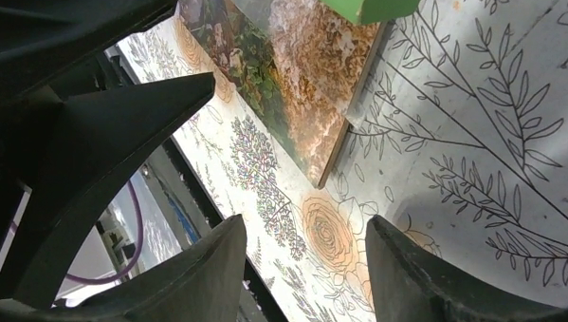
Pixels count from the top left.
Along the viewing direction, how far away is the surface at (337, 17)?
approx. 5.1 inches
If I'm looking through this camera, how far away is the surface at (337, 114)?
approx. 5.7 inches
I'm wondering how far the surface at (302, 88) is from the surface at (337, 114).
approx. 0.8 inches
